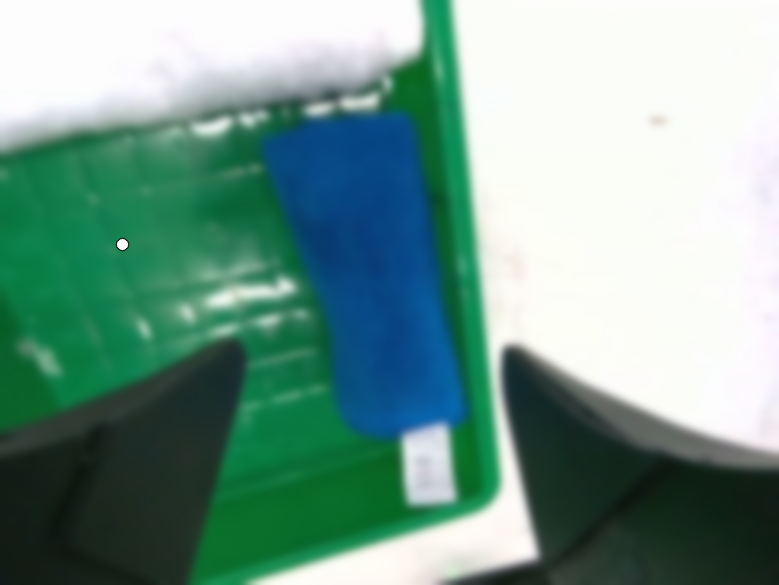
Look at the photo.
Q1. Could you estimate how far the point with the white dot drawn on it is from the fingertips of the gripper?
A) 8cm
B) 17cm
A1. B

